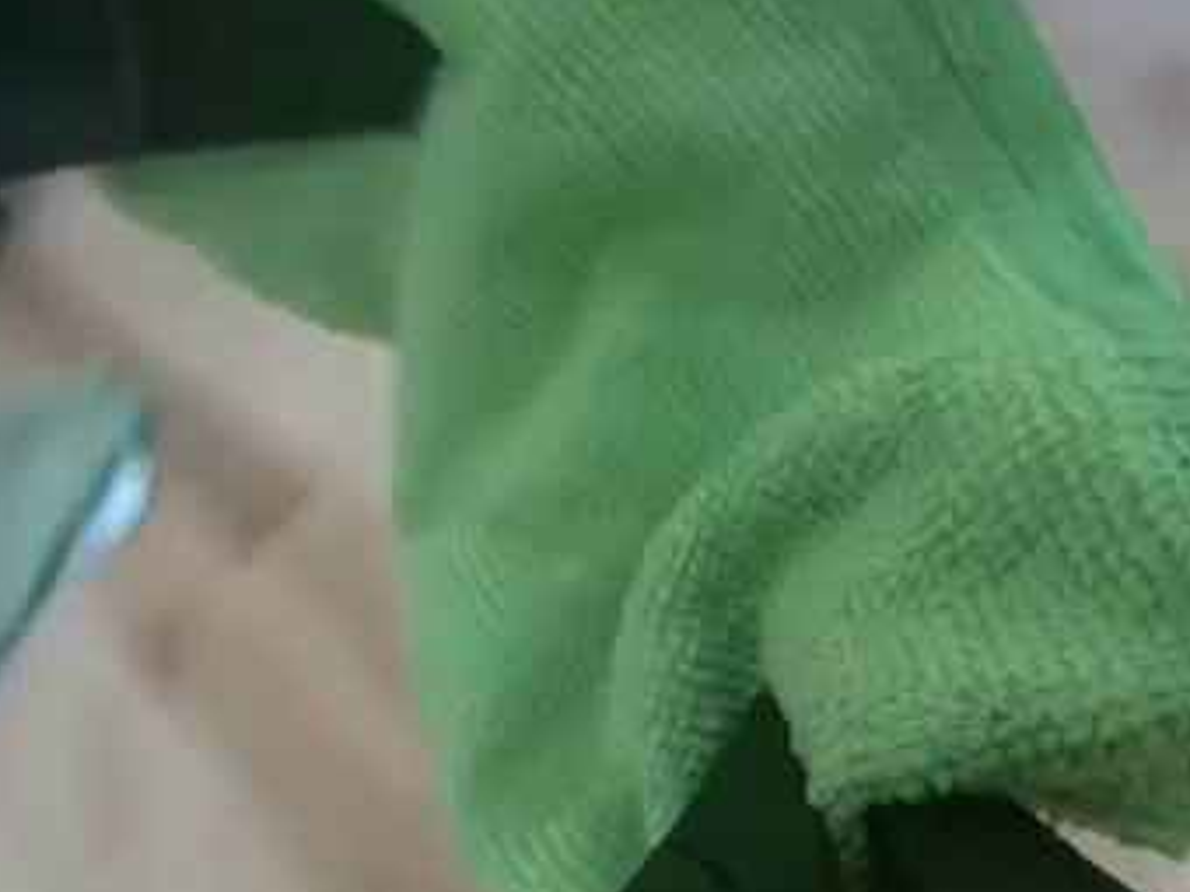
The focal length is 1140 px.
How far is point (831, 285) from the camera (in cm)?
12.8
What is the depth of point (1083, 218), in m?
0.117
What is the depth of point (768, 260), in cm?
13.1
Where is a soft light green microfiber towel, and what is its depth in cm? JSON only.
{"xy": [834, 456], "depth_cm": 10.5}
